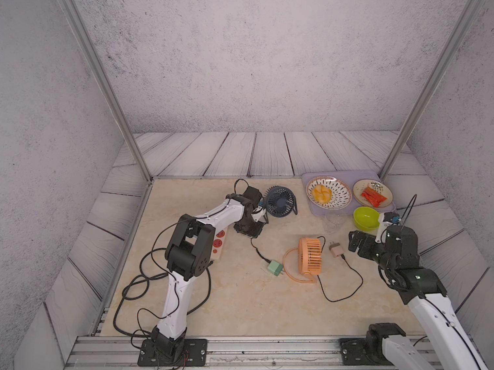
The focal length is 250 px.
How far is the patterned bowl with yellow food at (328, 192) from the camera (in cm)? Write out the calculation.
Real size: about 21.0 cm
Opposite edges: (305, 192), (351, 192)
Apparent size = 351 - 305 = 46 px
Distance from the camera = focal length * real size / apparent size = 250 * 21.0 / 46 = 114.1 cm
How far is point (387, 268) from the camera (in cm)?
60.3
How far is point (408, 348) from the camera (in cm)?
58.8
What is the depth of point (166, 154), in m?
1.172
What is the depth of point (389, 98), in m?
0.963
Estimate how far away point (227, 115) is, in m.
1.021
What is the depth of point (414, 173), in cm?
103.2
